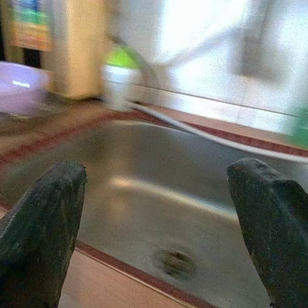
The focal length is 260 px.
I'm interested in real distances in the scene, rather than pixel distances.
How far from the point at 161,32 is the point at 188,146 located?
0.238 meters

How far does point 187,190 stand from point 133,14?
14.57 inches

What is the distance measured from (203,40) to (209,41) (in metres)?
0.012

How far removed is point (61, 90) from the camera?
0.450 metres

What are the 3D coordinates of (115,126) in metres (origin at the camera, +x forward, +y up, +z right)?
(0.472, 0.050, -0.071)

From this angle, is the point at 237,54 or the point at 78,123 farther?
the point at 237,54

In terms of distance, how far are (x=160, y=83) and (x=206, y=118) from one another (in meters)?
0.124

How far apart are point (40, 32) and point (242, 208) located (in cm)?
45.9

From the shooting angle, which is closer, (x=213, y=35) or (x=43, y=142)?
(x=43, y=142)

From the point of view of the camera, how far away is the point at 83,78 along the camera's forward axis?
18.26 inches

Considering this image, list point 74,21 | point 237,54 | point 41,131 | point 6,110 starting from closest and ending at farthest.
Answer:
point 6,110
point 41,131
point 74,21
point 237,54

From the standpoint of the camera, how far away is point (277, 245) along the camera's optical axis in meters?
0.071

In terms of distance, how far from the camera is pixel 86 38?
0.445 metres

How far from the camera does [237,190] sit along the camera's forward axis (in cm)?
9.7

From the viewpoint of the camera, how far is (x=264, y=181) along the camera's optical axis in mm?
80

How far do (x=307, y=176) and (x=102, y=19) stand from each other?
43.8 cm

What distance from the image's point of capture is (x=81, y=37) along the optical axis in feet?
1.423

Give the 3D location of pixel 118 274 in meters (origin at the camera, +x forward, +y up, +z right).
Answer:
(0.165, -0.077, -0.023)

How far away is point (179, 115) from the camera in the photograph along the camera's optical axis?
522 mm

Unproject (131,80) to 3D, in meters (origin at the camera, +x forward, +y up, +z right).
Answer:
(0.468, 0.134, -0.042)

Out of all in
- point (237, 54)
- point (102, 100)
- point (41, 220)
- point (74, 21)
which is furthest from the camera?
point (102, 100)

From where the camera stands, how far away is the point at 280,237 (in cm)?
7.0

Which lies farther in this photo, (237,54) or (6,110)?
(237,54)
